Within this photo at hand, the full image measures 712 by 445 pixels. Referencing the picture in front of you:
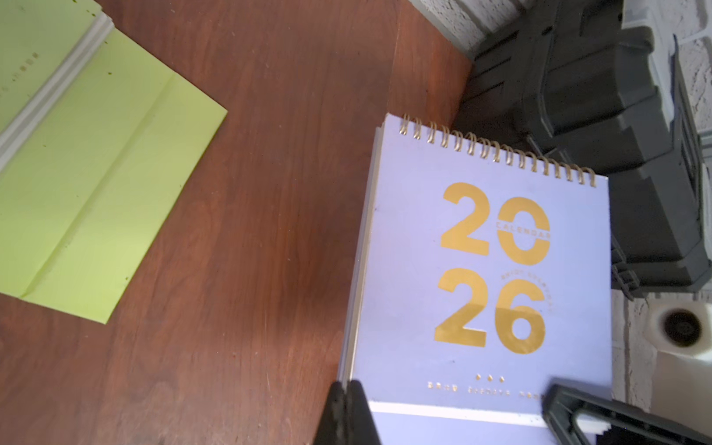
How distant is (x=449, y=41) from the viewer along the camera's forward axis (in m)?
0.40

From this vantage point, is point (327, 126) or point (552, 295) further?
point (327, 126)

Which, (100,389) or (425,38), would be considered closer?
(100,389)

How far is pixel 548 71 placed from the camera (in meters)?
0.29

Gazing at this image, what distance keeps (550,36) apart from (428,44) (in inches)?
5.17

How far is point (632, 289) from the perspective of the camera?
1.470 ft

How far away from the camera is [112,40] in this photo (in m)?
0.18

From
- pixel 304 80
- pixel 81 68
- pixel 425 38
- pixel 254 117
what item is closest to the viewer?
pixel 81 68

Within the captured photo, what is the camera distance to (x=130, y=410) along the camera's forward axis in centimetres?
18.1

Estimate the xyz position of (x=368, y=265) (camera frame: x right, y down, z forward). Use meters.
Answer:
(0.006, 0.020, 0.148)

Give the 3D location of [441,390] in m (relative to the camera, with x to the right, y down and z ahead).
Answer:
(0.043, 0.079, 0.150)

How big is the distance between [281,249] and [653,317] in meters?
0.28

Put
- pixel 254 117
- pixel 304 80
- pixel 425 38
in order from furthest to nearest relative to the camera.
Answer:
pixel 425 38, pixel 304 80, pixel 254 117

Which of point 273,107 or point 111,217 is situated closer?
point 111,217

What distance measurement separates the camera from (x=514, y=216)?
175mm

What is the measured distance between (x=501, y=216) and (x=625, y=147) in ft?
0.67

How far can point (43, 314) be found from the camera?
0.529 ft

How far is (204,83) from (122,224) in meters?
0.11

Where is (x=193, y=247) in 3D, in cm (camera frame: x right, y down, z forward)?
(-11.5, 1.6, 20.4)

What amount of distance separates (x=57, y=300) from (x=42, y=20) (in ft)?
0.49

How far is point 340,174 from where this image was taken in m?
0.28

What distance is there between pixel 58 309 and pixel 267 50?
22.0 cm

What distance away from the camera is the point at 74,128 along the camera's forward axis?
16.7 cm
